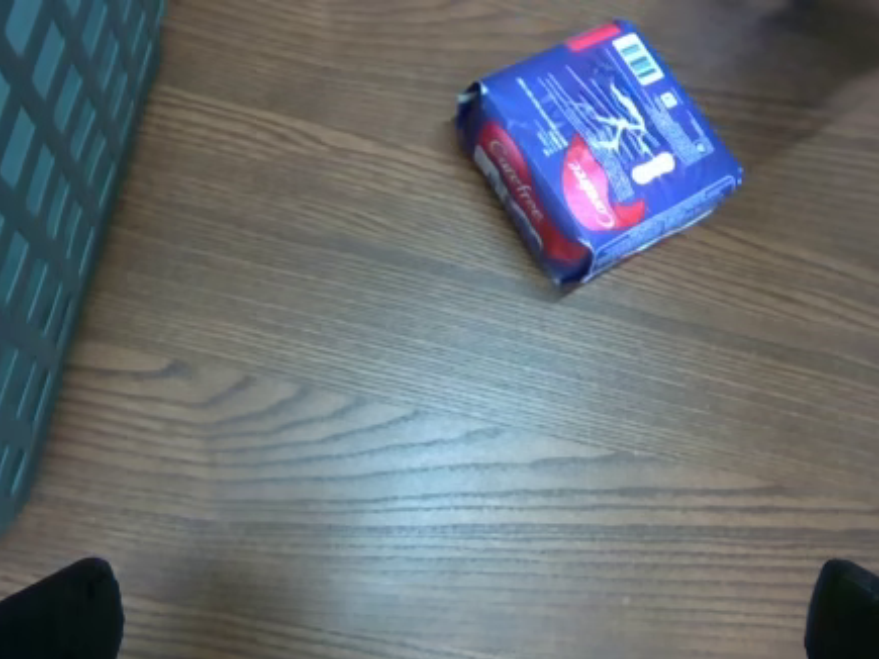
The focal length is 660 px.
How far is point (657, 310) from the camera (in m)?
0.410
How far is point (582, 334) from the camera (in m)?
0.398
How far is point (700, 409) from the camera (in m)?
0.400
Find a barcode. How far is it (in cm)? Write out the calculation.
Position in the image: (627, 43)
Edges: (623, 37), (654, 81)
Span in pixels = √((654 - 623)² + (81 - 37)²) = 54 px
Actual span ≈ 3.3 cm
Distance from the camera = focal length · actual span / span in pixels = 660 · 3.3 / 54 = 40.3 cm
